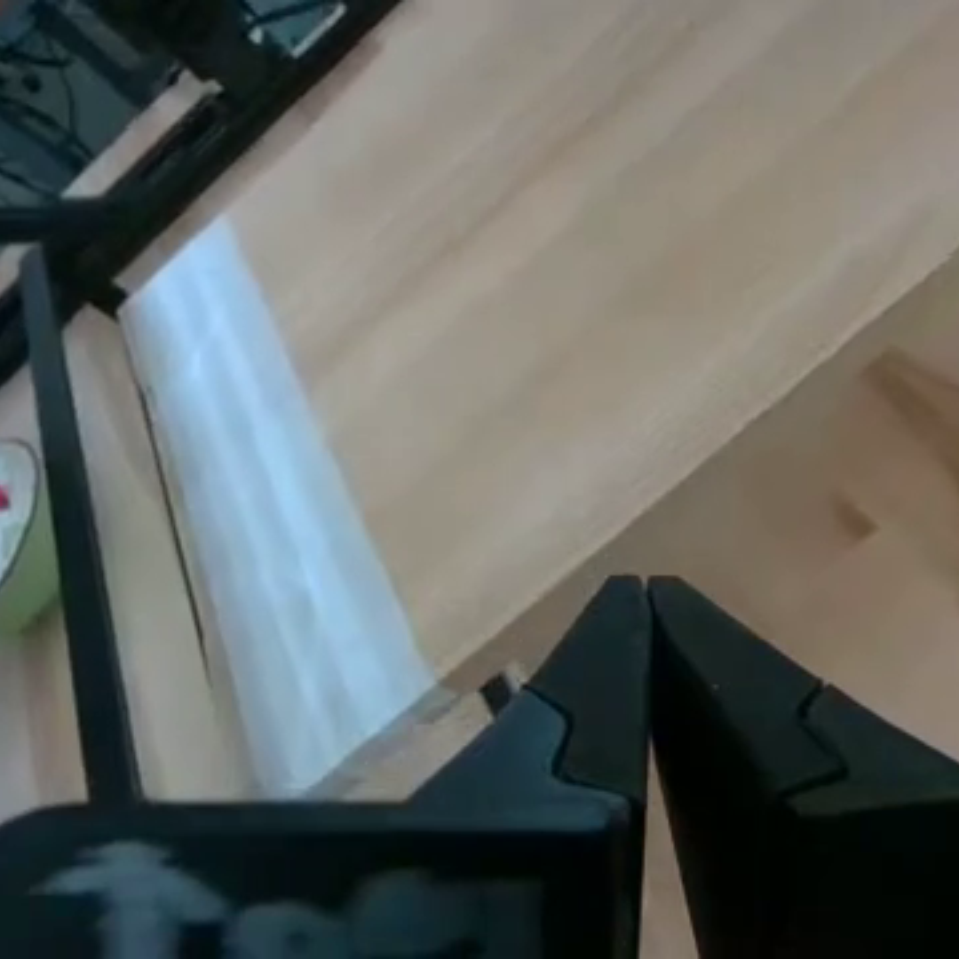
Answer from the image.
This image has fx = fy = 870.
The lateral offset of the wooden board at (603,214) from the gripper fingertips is 0.5 centimetres left.
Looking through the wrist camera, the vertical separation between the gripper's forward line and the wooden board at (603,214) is 4.3 centimetres up.
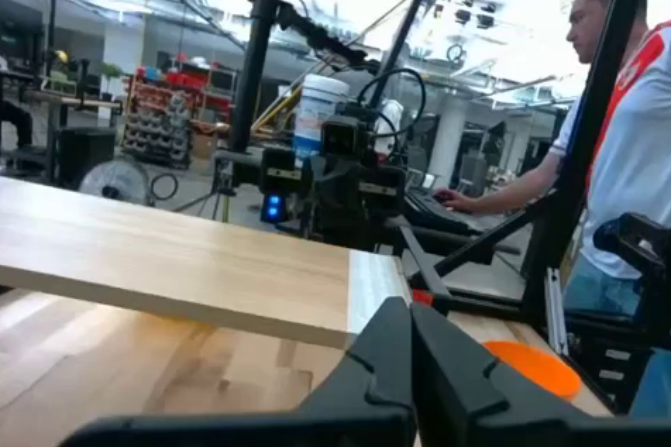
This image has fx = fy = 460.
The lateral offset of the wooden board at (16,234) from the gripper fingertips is 23.7 centimetres left.
